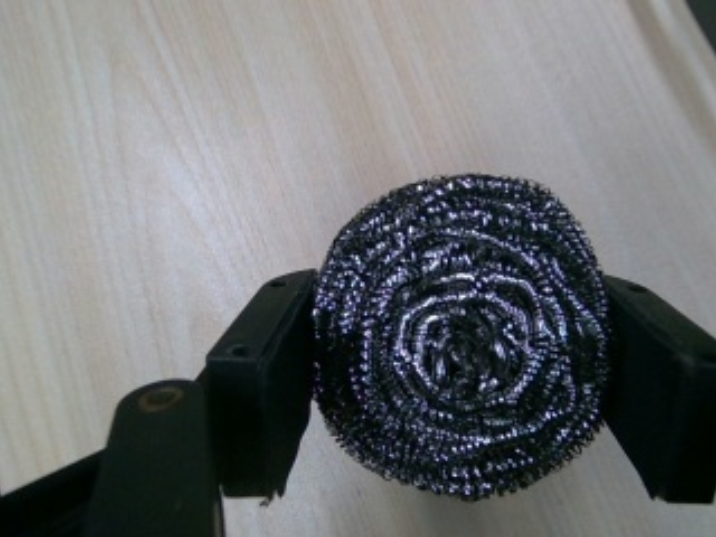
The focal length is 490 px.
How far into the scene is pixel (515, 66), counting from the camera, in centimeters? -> Approximately 13.8 centimeters.
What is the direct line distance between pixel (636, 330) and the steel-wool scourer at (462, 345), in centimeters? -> roughly 2.9 centimeters
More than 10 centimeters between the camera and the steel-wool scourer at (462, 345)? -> no
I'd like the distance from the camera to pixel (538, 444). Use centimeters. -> About 6.6 centimeters.
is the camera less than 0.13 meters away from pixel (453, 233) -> yes
